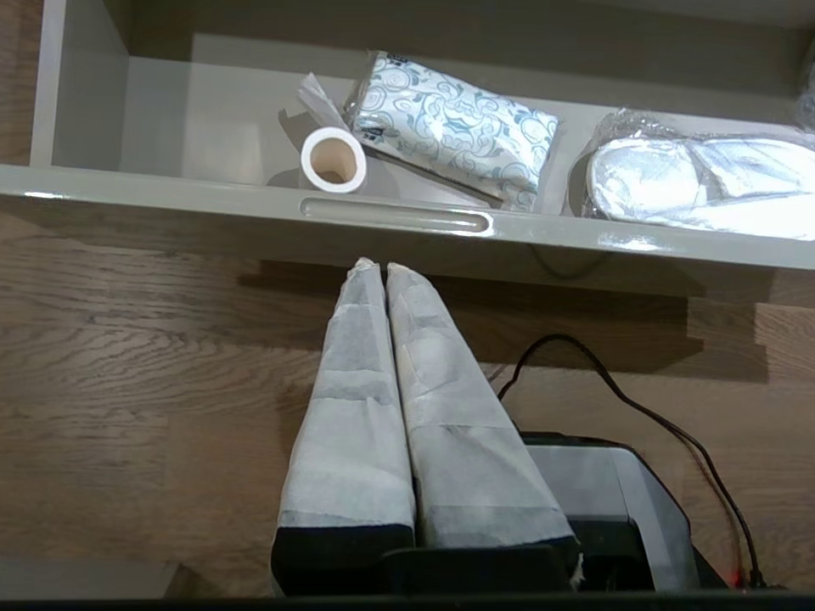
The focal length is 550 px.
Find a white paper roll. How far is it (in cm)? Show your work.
Pixel: (330, 158)
Opposite edges: (300, 160), (365, 160)
Apparent span = 365 - 300 = 65 px
Actual span: about 5.5 cm
Depth = focal length * actual span / apparent span = 550 * 5.5 / 65 = 46.5 cm
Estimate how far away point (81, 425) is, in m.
0.91
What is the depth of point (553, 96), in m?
0.60
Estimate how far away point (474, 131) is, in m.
0.52
